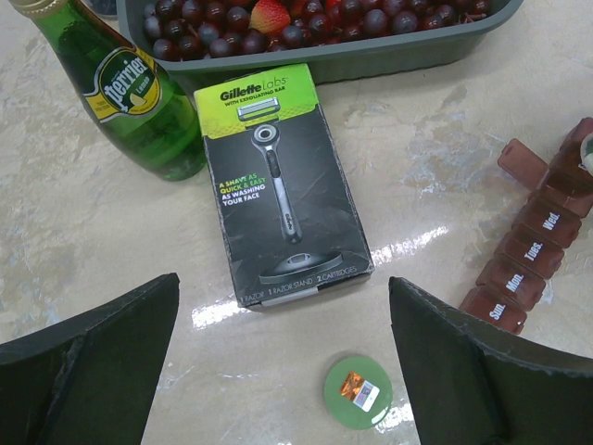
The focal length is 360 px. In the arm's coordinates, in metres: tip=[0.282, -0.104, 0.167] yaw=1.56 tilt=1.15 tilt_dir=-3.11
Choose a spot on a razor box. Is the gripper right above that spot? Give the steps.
Razor box: at (278, 196)
Spot straight below the gripper: (310, 312)
Gap right in the image ≈ -0.019 m
Gap up in the image ≈ 0.081 m
Image right, in the arm's axes = (cos(yaw), sin(yaw)) = (cos(1.56), sin(1.56)) = (0.011, 1.000)
Image up, in the arm's axes = (-sin(yaw), cos(yaw)) = (-1.000, 0.011)
Move = gap right × image right + gap up × image up = -0.019 × (0.011, 1.000) + 0.081 × (-1.000, 0.011) = (-0.081, -0.018) m
New position = tip + move = (0.282, -0.104) + (-0.081, -0.018) = (0.201, -0.122) m
Length of the move = √((-0.081)² + (-0.018)²) = 0.083 m
Lined up (within 0.02 m)? 0.083 ≥ 0.02, so no
